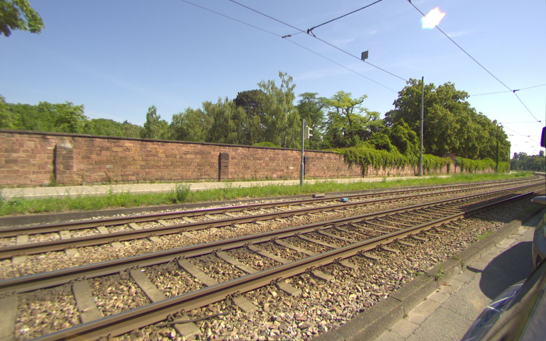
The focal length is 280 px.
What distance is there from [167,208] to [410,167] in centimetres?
3138

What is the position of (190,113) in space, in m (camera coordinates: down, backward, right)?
(-11.35, -62.38, -17.35)

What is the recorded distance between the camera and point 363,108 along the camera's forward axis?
4544 centimetres

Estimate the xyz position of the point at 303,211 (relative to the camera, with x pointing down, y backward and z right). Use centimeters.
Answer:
(127, -837, 100)

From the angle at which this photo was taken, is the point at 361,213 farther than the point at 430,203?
No

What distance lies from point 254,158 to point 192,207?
9216 mm

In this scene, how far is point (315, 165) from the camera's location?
21175mm

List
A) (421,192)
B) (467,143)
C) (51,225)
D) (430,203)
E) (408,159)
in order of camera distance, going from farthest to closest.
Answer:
(467,143), (408,159), (421,192), (430,203), (51,225)

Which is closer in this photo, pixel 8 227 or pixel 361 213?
pixel 8 227

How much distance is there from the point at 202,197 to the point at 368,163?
19751 millimetres

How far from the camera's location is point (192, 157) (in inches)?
583

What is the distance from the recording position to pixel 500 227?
277 inches

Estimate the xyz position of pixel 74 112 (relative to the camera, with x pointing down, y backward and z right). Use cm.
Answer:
(-1167, -6193, -4280)

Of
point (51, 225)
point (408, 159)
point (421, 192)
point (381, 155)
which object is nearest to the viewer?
point (51, 225)

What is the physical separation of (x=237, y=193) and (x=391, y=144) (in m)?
23.9

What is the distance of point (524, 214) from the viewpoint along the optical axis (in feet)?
27.3

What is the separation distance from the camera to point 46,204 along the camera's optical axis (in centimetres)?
673

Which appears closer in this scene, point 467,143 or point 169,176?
point 169,176

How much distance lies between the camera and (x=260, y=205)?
9259 mm

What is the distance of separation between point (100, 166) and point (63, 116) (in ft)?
200

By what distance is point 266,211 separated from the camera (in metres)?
8.67

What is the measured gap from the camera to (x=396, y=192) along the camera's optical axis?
1506cm

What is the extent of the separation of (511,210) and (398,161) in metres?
20.9
